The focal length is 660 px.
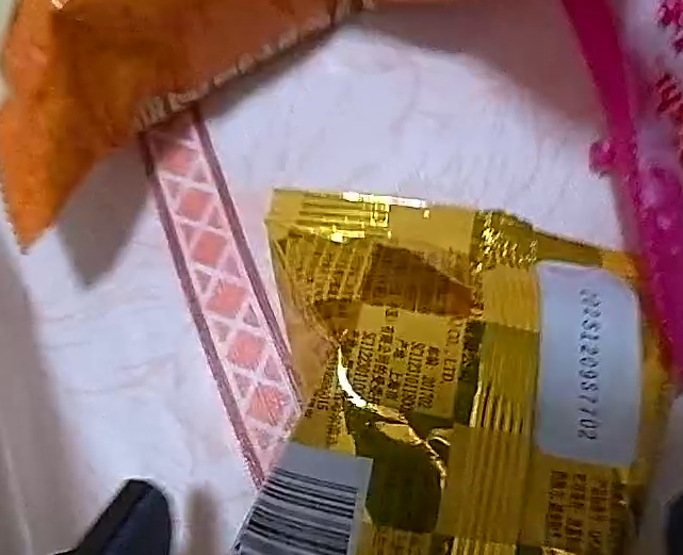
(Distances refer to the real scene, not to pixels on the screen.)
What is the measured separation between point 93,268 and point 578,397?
11.5cm

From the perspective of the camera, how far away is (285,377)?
0.139 m

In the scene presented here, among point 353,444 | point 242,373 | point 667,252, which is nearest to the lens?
point 353,444

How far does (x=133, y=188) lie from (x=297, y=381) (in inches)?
2.55

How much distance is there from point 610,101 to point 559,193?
0.024 meters

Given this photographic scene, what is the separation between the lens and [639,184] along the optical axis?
127 millimetres

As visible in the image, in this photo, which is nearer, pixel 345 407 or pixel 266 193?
pixel 345 407

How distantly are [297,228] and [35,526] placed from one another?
0.264ft

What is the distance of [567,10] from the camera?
0.477 ft

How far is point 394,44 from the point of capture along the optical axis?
15.5cm

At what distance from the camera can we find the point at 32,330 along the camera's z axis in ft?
0.493

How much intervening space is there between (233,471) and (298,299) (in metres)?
0.043

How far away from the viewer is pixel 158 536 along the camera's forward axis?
105mm

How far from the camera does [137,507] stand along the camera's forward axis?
101 millimetres

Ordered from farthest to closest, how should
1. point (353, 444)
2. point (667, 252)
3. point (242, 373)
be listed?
point (242, 373) > point (667, 252) > point (353, 444)

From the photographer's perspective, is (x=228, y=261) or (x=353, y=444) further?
(x=228, y=261)

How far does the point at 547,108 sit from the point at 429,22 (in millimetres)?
37

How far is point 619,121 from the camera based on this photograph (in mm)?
132

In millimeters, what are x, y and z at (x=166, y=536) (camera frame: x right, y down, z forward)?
(-33, 46, 109)

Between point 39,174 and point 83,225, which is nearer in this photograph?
point 39,174

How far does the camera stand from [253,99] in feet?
0.515

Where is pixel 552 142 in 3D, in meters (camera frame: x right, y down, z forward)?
(0.047, -0.031, 0.141)

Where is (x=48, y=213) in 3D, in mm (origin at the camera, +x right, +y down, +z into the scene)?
(-62, -14, 128)
